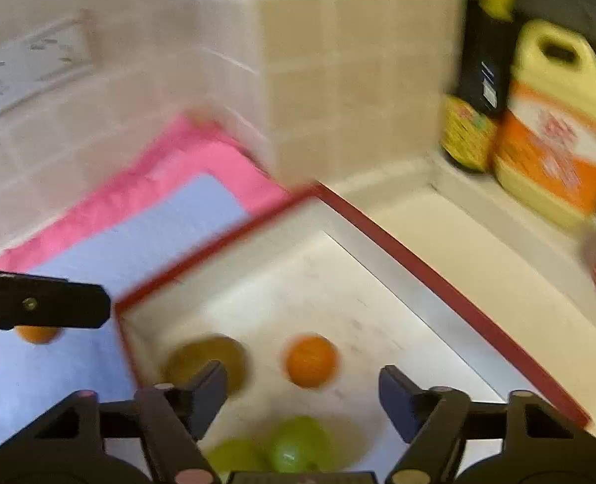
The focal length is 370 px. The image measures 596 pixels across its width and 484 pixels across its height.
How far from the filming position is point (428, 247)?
434mm

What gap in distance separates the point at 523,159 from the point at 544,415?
1.317 feet

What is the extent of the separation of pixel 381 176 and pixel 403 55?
16.3 centimetres

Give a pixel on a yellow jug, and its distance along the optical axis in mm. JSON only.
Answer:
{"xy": [561, 127], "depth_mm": 311}

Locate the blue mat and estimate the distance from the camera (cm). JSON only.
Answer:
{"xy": [30, 377], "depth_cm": 30.5}

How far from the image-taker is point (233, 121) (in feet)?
1.481

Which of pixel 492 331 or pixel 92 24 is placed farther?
pixel 92 24

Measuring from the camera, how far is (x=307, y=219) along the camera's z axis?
1.214ft

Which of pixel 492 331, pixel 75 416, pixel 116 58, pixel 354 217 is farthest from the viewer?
pixel 116 58

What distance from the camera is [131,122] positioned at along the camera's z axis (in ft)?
1.534

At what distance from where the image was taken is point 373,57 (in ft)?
1.197

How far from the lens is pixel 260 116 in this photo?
1.185 ft

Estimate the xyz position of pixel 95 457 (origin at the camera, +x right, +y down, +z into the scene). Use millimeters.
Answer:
(-39, 40, 54)

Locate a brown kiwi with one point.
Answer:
(204, 362)

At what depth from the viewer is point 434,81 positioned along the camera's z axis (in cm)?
42.0

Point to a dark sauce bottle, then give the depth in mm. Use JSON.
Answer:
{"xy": [482, 78], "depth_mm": 381}

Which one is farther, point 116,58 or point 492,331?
point 116,58

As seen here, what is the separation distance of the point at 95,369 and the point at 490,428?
0.354m

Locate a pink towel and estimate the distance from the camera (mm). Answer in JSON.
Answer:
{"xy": [184, 157], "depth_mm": 484}

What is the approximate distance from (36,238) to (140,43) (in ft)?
1.035

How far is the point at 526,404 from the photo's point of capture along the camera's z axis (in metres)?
0.071

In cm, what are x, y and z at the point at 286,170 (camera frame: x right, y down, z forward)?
(-1.3, -8.1, 41.0)
